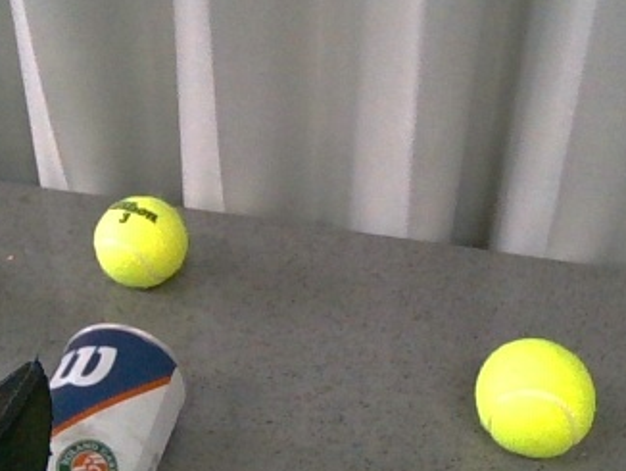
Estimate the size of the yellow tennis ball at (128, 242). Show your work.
Real size ≈ 6.8 cm
Endpoints: (95, 242), (187, 242)
Size in pixels = 187 − 95 = 92 px
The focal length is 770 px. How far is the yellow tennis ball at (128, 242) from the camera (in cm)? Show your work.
Distance = focal length × real size / size in pixels = 770 × 6.8 / 92 = 56.9 cm
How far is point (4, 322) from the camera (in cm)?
55.6
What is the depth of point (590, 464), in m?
0.455
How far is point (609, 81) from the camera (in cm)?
55.8
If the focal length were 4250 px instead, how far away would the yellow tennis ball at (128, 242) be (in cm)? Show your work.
Distance = focal length × real size / size in pixels = 4250 × 6.8 / 92 = 314.1 cm
